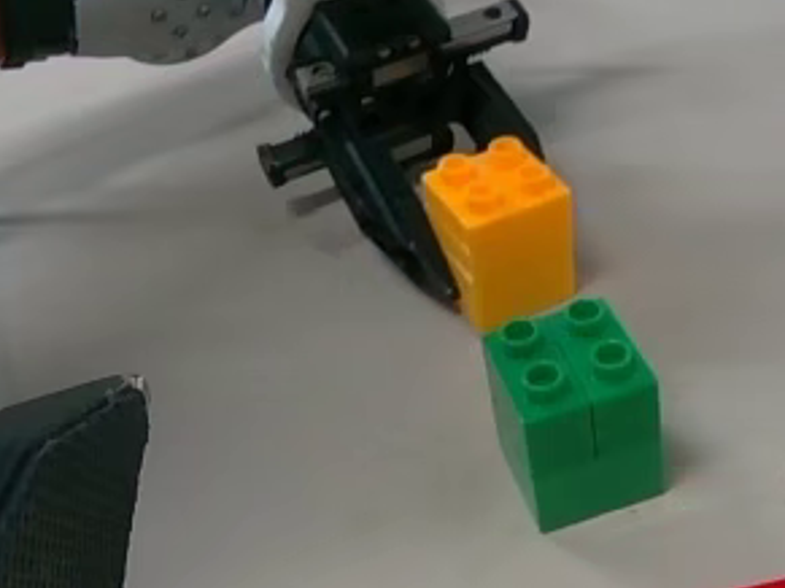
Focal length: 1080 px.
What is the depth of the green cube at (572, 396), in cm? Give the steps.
Physical span ≈ 4.5 cm
Opposite edges: (546, 316), (610, 508)
Span in the image = √((610 - 546)² + (508 - 316)²) = 202 px
Distance = focal length · physical span / span in the image = 1080 · 4.5 / 202 = 24.1 cm
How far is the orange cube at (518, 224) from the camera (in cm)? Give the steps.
Physical span ≈ 3.5 cm
Opposite edges: (447, 251), (571, 205)
Span in the image = √((571 - 447)² + (251 - 205)²) = 132 px
Distance = focal length · physical span / span in the image = 1080 · 3.5 / 132 = 28.6 cm
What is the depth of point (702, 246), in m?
0.31
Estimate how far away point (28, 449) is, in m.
0.07
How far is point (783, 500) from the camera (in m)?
0.23
